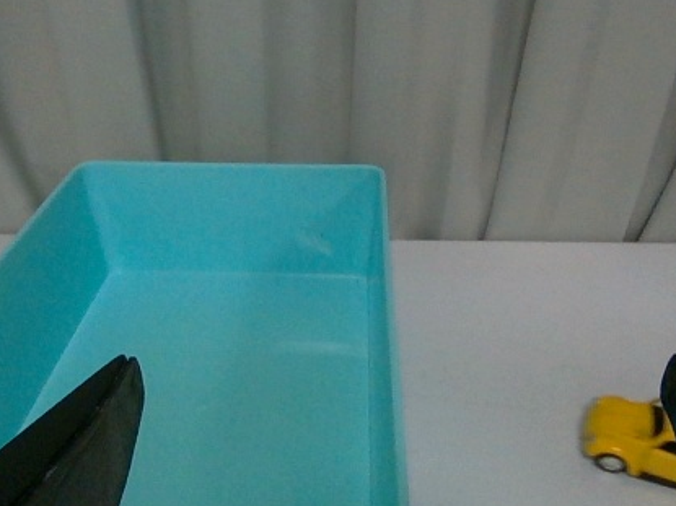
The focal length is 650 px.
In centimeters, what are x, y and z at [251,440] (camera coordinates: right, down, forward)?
(-5.4, 11.6, 40.7)

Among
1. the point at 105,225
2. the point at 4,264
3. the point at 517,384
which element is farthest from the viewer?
the point at 105,225

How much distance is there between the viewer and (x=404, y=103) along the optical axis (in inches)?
20.61

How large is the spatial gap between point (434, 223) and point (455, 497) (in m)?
0.277

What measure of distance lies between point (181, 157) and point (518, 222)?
307mm

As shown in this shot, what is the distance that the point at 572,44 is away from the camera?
1.571ft

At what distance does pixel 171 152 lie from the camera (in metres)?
0.554

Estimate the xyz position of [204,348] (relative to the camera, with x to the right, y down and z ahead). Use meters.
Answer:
(-0.097, 0.070, 0.476)

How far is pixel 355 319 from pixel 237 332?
0.091 meters

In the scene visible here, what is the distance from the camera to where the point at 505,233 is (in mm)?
603

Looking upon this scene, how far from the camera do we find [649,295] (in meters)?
0.546

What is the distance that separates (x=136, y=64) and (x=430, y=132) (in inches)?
9.55

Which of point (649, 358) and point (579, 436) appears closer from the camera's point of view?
point (579, 436)

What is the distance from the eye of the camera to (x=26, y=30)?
492mm

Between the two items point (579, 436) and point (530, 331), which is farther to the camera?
point (530, 331)

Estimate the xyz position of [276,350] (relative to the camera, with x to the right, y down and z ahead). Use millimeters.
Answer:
(-45, 70, 475)

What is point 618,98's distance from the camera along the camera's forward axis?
506 millimetres

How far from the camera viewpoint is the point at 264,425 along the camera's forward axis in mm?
417

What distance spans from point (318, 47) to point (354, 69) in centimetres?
3.3

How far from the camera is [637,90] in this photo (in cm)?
50.2

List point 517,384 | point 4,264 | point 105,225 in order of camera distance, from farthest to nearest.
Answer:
point 105,225 → point 517,384 → point 4,264

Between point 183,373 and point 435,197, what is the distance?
0.883 feet
